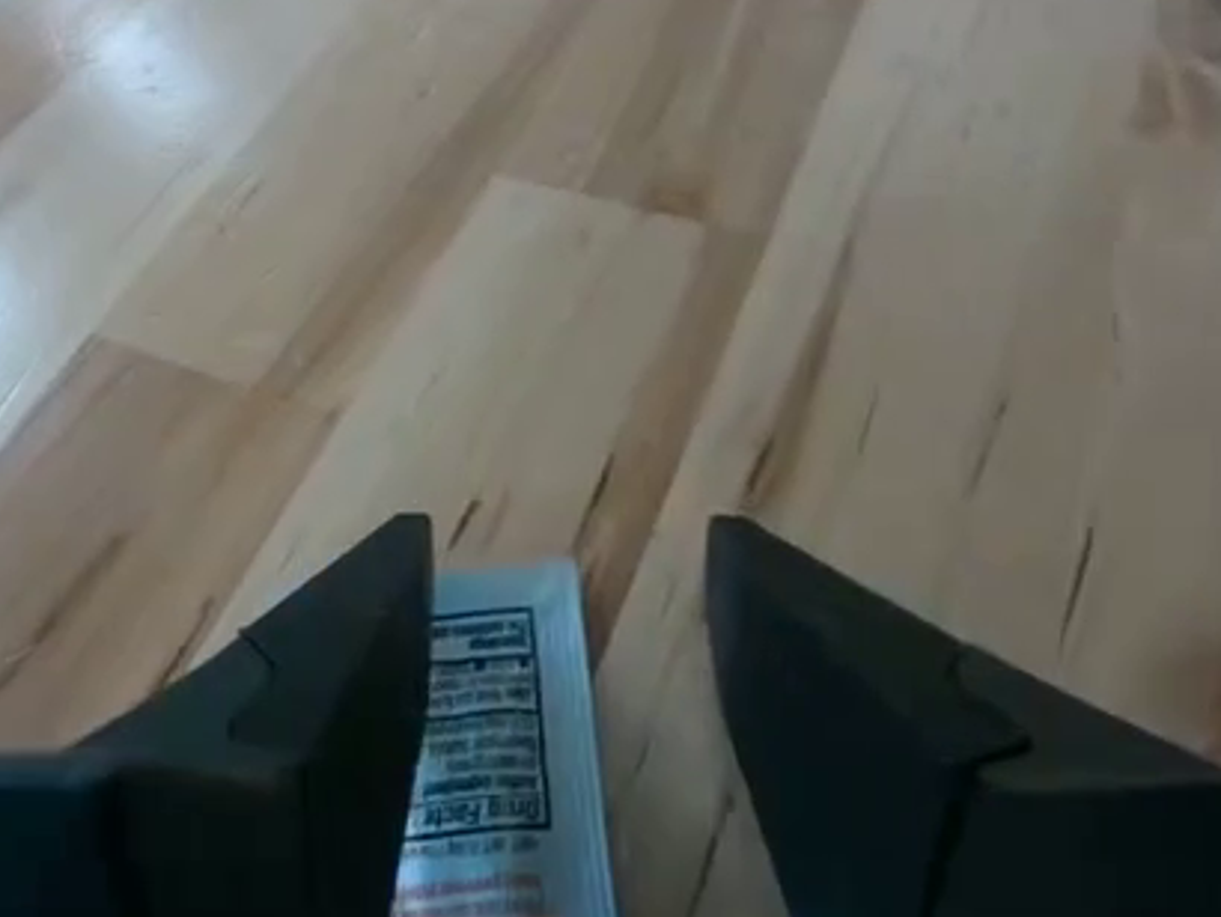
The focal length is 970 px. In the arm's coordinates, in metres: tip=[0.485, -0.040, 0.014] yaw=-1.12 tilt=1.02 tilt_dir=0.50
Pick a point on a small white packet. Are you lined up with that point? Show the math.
Small white packet: pixel (495, 772)
Where the gripper would land if it went straight down: (584, 588)
Offset right in the image ≈ -0.011 m
Offset up in the image ≈ -0.020 m
Image right, in the arm's axes = (cos(yaw), sin(yaw)) = (cos(-1.12), sin(-1.12)) = (0.436, -0.900)
Image up, in the arm's axes = (-sin(yaw), cos(yaw)) = (0.900, 0.436)
Move = offset right × image right + offset up × image up = -0.011 × (0.436, -0.900) + (-0.020) × (0.900, 0.436) = (-0.023, 0.001) m
Goal = tip + move = (0.485, -0.040) + (-0.023, 0.001) = (0.462, -0.039) m
Distance to move = √((-0.023)² + 0.001²) = 0.023 m
Lined up (within 0.02 m)? 0.023 ≥ 0.02, so no
